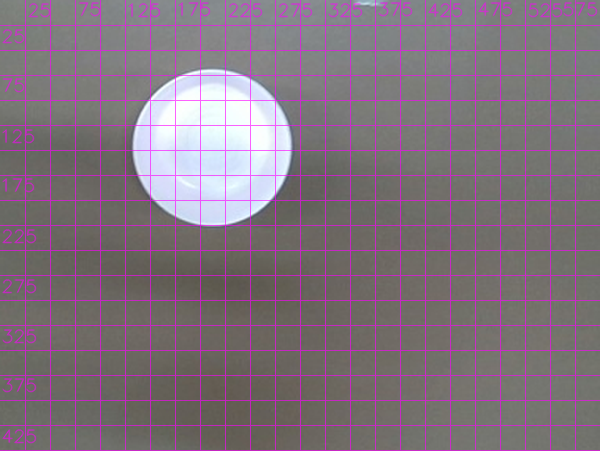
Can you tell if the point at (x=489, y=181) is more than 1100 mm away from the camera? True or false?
false
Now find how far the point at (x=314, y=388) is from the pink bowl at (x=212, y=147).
253 mm
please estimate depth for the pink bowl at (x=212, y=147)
509 mm
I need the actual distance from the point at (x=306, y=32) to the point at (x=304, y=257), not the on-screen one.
190 mm
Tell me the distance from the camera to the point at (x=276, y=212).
535 mm
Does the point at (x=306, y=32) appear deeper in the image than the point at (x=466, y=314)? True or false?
false
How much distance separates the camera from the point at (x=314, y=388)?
594 mm
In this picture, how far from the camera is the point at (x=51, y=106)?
482 mm
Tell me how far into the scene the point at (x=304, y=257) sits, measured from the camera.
551 mm
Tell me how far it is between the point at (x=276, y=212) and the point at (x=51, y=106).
208 mm
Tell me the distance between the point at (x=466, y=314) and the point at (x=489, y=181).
126 mm
